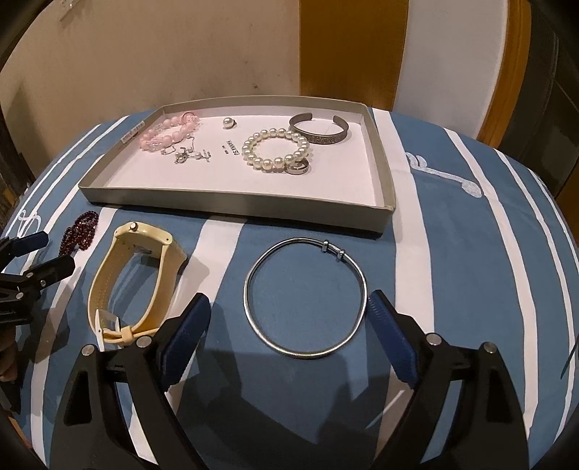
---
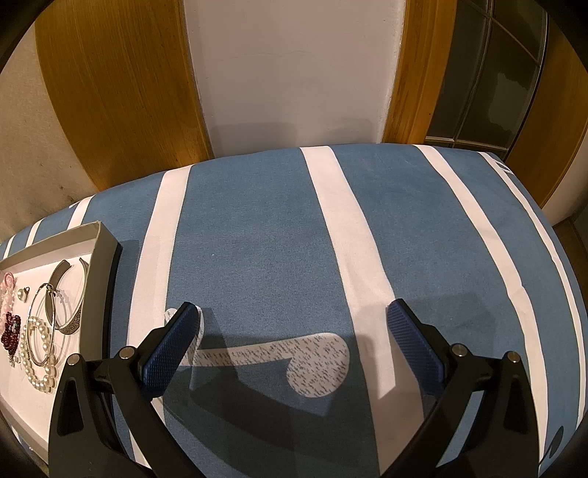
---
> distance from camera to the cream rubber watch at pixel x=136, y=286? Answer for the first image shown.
12 centimetres.
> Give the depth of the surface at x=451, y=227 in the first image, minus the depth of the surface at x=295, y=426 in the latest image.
7 centimetres.
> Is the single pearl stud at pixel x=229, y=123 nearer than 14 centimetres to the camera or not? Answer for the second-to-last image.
No.
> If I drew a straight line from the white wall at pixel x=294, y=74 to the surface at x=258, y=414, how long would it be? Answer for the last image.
25 centimetres.
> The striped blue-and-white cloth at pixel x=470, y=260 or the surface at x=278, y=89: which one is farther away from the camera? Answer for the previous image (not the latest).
The surface at x=278, y=89.
